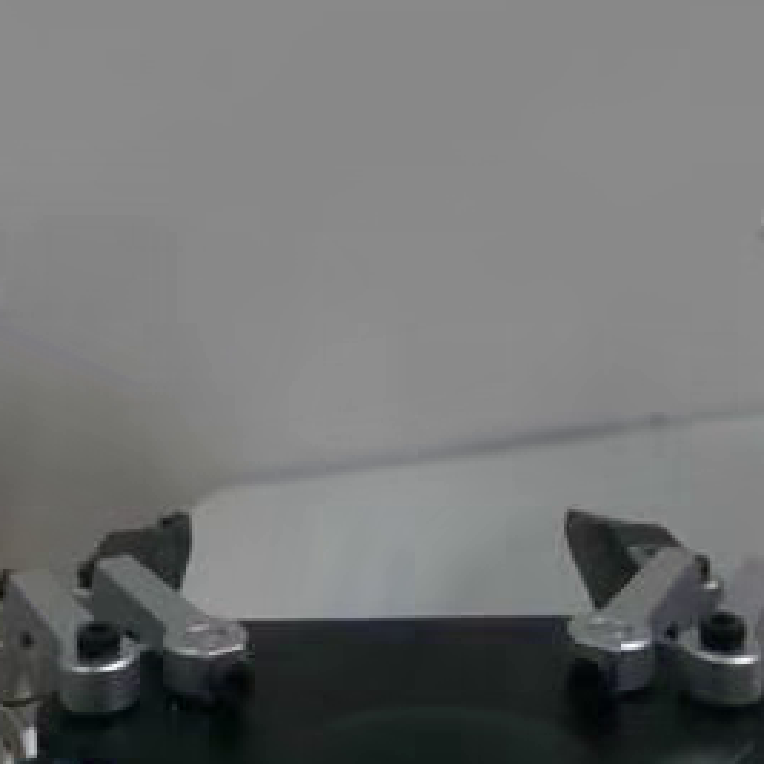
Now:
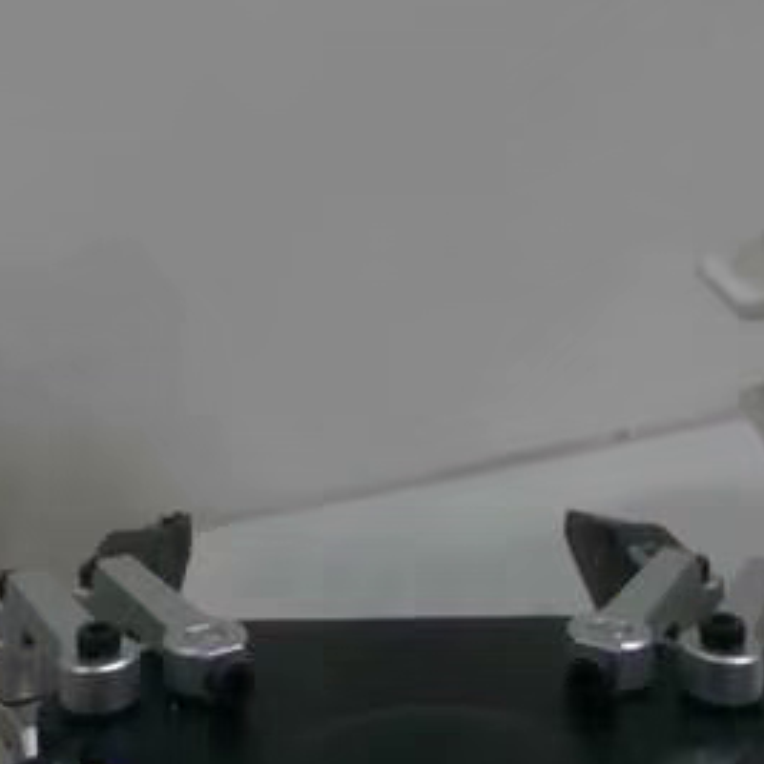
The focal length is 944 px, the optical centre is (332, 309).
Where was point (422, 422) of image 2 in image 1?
[448, 392]
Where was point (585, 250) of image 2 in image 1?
[628, 225]
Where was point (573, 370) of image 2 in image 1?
[608, 348]
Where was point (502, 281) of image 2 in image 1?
[540, 252]
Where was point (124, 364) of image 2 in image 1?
[149, 314]
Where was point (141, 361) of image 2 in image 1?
[167, 313]
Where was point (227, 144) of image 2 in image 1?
[268, 95]
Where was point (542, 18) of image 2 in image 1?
out of view
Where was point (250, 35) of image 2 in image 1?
out of view
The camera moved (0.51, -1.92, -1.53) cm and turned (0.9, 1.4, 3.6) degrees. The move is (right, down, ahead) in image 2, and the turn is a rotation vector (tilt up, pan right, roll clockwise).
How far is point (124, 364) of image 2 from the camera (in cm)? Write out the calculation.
In image 1: (149, 314)
Lens distortion: small
With the camera's turn undone = (149, 314) rotated by (-0.9, -1.4, -3.6) degrees = (126, 341)
Disparity in y = 341 − 364 = -23 px
Pixels from centre = 341 − 309 = 32 px
Depth = (focal length × move down − pixels from centre × move ahead) ÷ disparity = (944 × (-1.92) − 32 × (-1.53)) ÷ (-23) = (-1812.48 − (-48.96)) ÷ (-23) = -1763.52 ÷ (-23) = 76.7 cm
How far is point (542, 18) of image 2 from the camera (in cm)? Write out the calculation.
In image 1: out of view, so can't triangulate
Depth by eye ≈ 65.7 cm
